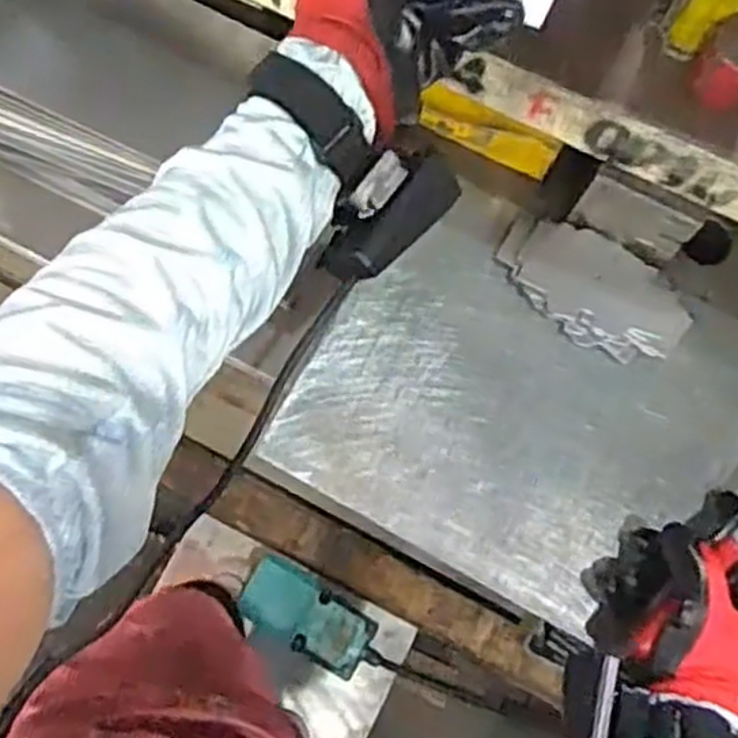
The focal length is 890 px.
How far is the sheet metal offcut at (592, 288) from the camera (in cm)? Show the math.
Endpoints: (506, 233), (676, 347)
True span ≈ 14.6 cm
Span in the image = √((676 − 506)² + (347 − 233)²) = 205 px
Distance = focal length × true span ÷ span in the image = 890 × 14.6 ÷ 205 = 63.4 cm
